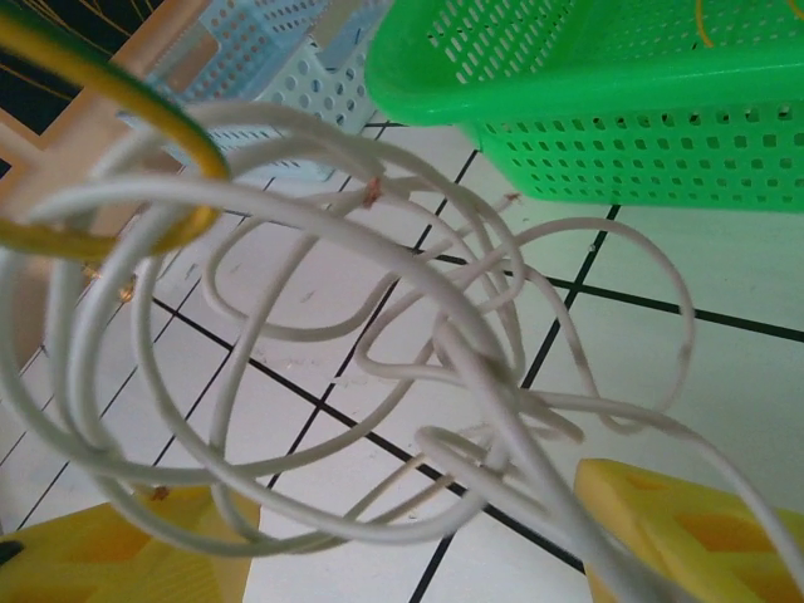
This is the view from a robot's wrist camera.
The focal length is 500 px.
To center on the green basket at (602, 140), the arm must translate right.
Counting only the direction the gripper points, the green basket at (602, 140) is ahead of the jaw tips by 0.114 m.
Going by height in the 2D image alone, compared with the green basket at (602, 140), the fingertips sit lower.
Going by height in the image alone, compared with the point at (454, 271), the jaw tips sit lower.
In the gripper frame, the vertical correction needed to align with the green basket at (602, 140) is 0.047 m up.
